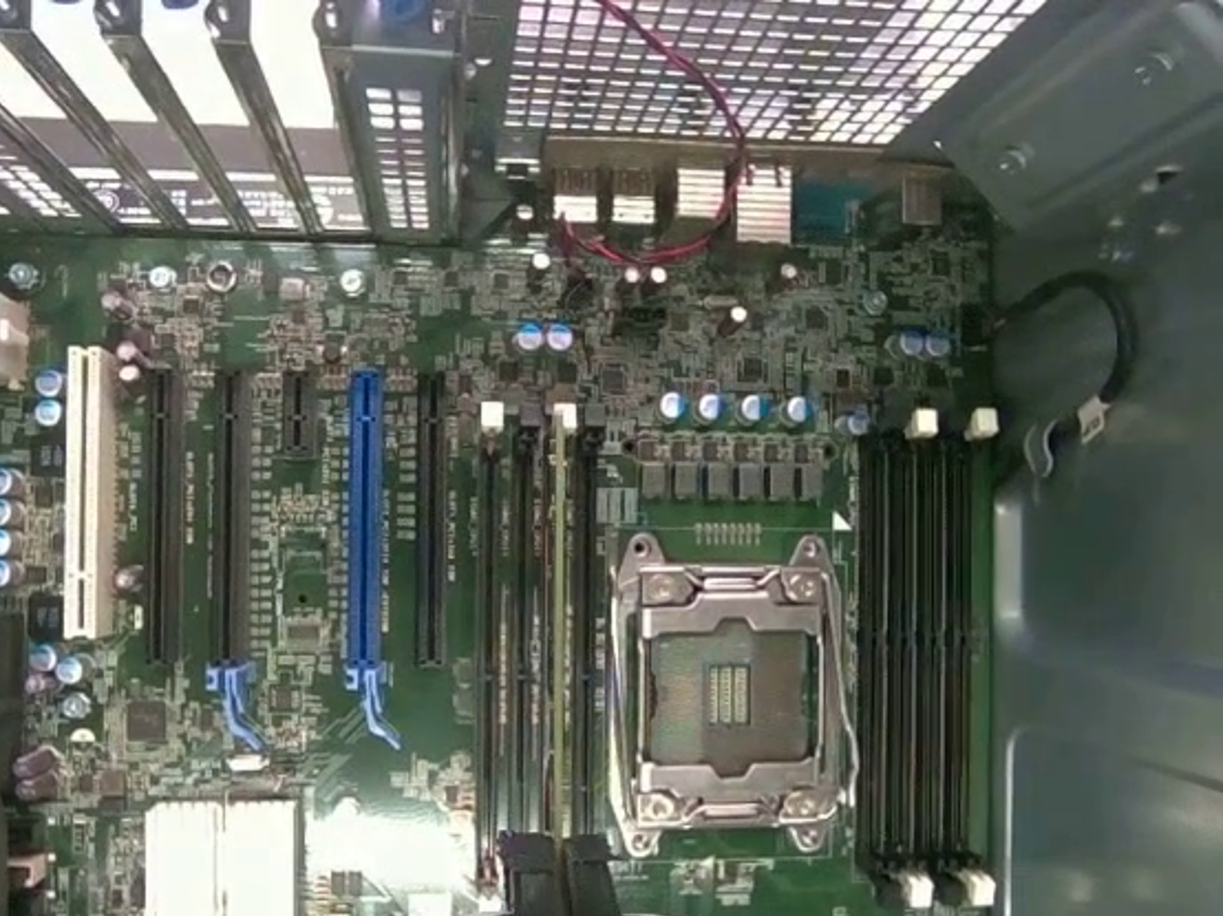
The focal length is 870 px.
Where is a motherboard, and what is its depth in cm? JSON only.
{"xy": [400, 557], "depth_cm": 27.5}
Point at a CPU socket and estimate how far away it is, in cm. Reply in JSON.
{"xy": [729, 716], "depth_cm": 28.0}
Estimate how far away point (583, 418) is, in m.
0.267
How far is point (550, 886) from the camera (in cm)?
11.6
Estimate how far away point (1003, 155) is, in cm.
22.2
